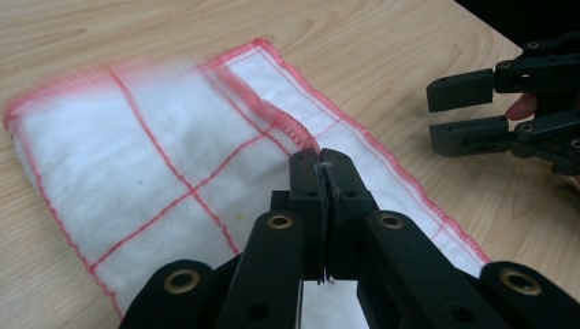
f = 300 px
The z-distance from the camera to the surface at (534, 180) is 230 mm.
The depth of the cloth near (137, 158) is 158 mm.
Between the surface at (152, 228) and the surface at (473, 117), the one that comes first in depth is the surface at (152, 228).
